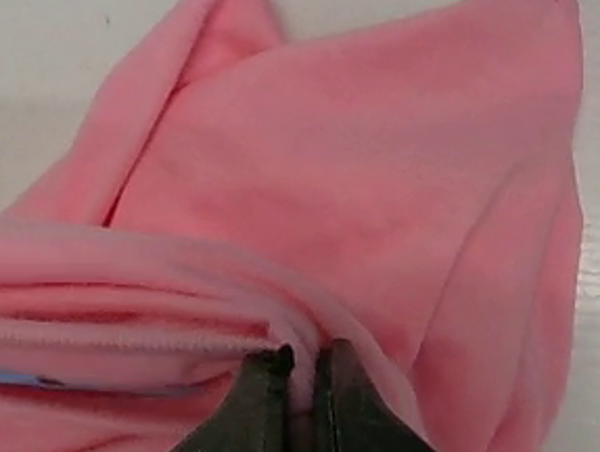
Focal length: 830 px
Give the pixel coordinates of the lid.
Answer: I can't tell, because I don't see any lid.
